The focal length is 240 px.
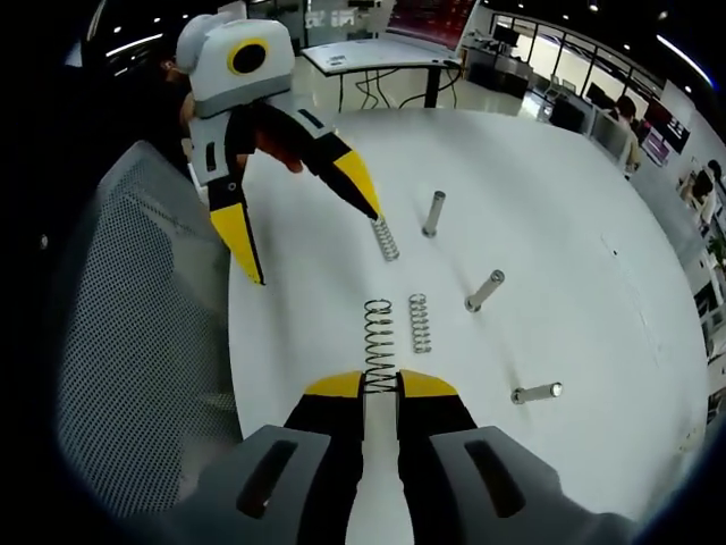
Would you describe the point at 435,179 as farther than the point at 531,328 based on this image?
Yes

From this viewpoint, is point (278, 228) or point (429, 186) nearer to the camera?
point (278, 228)

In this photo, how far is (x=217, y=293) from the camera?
0.248 meters

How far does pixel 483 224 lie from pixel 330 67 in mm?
326

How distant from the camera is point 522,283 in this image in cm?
23.5

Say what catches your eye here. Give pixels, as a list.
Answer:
- thin coiled wire spring (380, 329)

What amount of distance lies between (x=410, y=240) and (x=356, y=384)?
192 mm

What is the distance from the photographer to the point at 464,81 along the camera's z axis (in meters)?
3.201

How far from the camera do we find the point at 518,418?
0.158 metres

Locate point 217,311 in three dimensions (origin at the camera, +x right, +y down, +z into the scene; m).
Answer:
(-0.182, 0.051, 0.237)

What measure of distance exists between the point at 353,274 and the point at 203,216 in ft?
0.686

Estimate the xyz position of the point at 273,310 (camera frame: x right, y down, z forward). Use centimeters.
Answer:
(-9.4, 4.0, 21.4)

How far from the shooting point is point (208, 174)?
11.4cm

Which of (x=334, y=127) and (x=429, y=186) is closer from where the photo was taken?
(x=334, y=127)

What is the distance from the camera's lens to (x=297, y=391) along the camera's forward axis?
6.92 inches

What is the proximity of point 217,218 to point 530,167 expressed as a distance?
0.512 m

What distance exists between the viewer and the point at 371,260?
24.6 centimetres

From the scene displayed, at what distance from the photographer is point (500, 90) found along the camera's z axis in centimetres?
306.4
